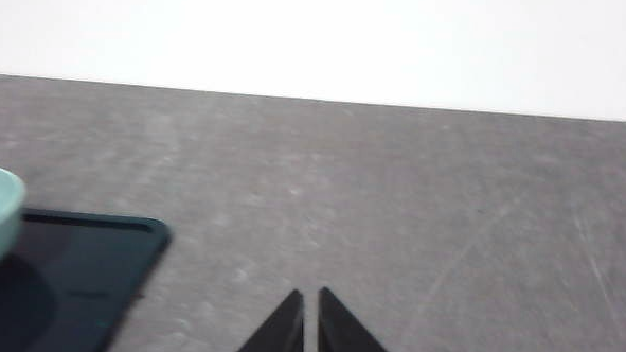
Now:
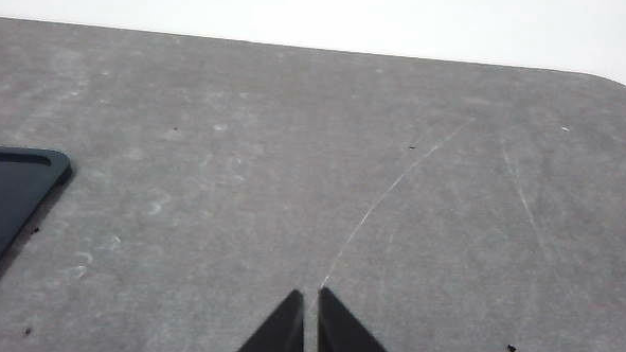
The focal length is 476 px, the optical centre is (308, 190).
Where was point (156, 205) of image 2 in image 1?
[241, 272]
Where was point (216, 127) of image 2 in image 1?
[292, 191]
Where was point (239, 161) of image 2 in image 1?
[314, 227]
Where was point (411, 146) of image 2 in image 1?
[479, 210]
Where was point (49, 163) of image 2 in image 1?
[149, 231]
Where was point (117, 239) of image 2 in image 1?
[209, 306]
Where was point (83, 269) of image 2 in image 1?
[182, 336]
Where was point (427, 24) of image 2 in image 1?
[493, 80]
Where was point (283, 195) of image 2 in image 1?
[355, 263]
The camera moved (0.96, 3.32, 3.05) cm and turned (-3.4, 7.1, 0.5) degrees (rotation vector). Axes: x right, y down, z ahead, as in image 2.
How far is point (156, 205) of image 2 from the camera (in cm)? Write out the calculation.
In image 1: (241, 272)
Lens distortion: small
With the camera's turn undone = (241, 272) rotated by (3.4, -7.1, -0.5) degrees = (181, 246)
Parallax in y = 246 - 205 = 41 px
Pixels from centre = 246 - 190 = 56 px
Depth = (focal length × move down - pixels from centre × move ahead) / parallax = (476 × 3.32 - 56 × 3.05) / 41 = (1580.32 - 170.8) / 41 = 1409.52 / 41 = 34.4 cm
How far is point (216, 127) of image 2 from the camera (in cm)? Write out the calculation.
In image 1: (292, 191)
Lens distortion: small
With the camera's turn undone = (292, 191) rotated by (3.4, -7.1, -0.5) degrees = (232, 163)
Parallax in y = 163 - 127 = 36 px
Pixels from centre = 163 - 190 = -27 px
Depth = (focal length × move down - pixels from centre × move ahead) / parallax = (476 × 3.32 - (-27) × 3.05) / 36 = (1580.32 - (-82.35)) / 36 = 1662.67 / 36 = 46.2 cm
